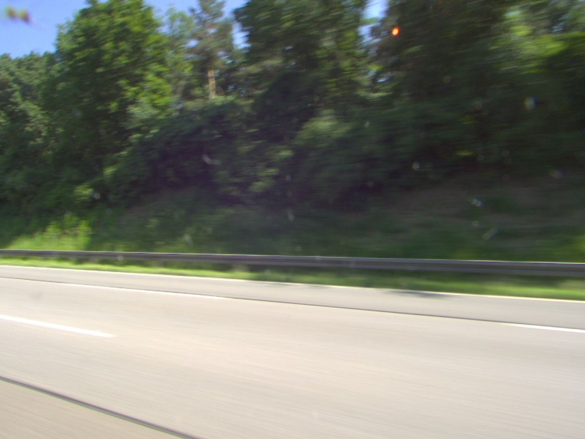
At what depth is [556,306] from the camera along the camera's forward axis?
9.51m

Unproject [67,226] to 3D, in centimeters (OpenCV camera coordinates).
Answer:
(-1451, 41, 2677)

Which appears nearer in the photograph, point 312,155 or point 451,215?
point 451,215

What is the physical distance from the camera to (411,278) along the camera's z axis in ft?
48.7

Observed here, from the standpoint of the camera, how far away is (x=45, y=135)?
41.4 meters

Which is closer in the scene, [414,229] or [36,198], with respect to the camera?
[414,229]

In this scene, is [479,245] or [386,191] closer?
[479,245]

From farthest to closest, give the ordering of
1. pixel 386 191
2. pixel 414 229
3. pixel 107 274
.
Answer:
pixel 386 191 → pixel 414 229 → pixel 107 274

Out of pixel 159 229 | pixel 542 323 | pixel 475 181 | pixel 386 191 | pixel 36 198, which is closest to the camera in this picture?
pixel 542 323

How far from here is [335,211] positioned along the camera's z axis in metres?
19.7

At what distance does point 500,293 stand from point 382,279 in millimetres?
4583

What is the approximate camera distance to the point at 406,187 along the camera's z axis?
791 inches

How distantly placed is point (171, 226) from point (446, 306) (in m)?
16.6

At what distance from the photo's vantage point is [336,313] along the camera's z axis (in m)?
8.25

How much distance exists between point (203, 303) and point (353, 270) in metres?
7.79

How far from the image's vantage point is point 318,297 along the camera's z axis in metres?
10.3

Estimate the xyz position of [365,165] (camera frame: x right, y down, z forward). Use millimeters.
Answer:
(3350, -2407, 20626)

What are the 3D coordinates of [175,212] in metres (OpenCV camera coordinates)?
(-6.66, -0.37, 24.19)

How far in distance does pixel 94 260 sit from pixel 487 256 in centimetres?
1864

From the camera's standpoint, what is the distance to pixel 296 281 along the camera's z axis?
44.1 ft

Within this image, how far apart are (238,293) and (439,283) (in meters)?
6.83

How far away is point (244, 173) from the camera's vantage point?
23565 millimetres

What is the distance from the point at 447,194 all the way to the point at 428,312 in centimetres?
1118
